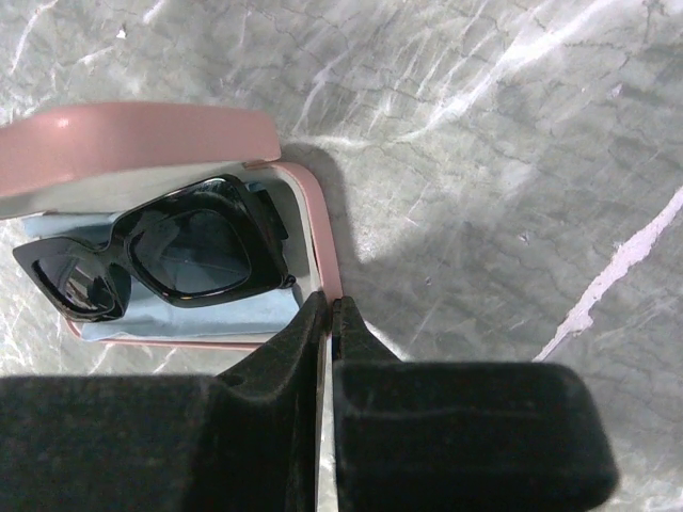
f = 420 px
How do point 625,28 and point 303,89 compare, which is closer to the camera? Reply in plain English.
Weighing point 625,28 against point 303,89 for camera distance, the nearer is point 625,28.
How do point 308,339 and point 522,276 compare, which is closer to the camera? Reply in plain English.
Weighing point 308,339 against point 522,276 for camera distance, the nearer is point 308,339.
How far apart, point to point, are point 522,276 and point 524,140? Reply in plain English.
A straight line from point 522,276 to point 524,140 would be 4.0 cm long.
Determine whether point 524,140 is positioned at a distance of less than 8 cm from the camera.
no
distance from camera to point 531,75? Reply in plain English.
From the viewpoint of this photo, point 531,75 is 11.4 cm away.
Depth estimate for point 582,89, please. Reply in plain English.
Point 582,89 has a depth from the camera of 11.0 cm.
Work out how far point 531,75 is from point 582,89. Reply in plain English.
A straight line from point 531,75 to point 582,89 would be 1.3 cm long.
